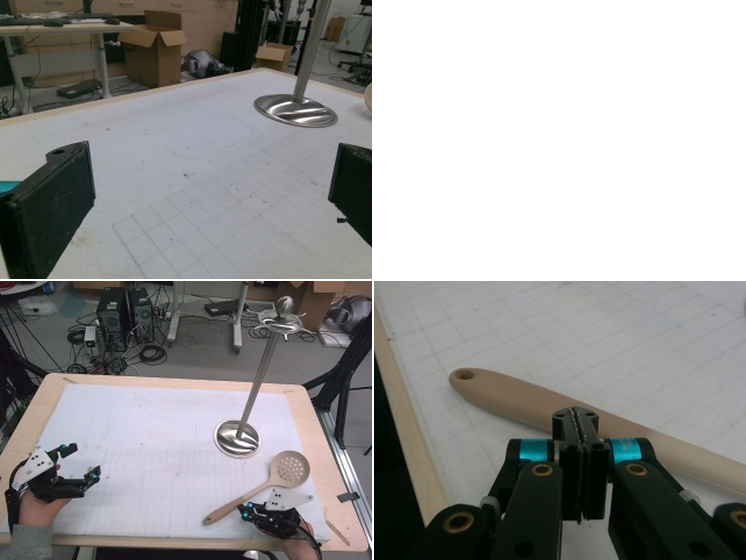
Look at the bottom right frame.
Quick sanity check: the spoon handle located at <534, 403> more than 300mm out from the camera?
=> nope
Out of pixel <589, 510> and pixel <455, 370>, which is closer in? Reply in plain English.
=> In the comparison between pixel <589, 510> and pixel <455, 370>, the closer to the camera is pixel <589, 510>.
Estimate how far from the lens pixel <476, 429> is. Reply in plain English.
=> Relative to the camera, pixel <476, 429> sits at a depth of 145mm.
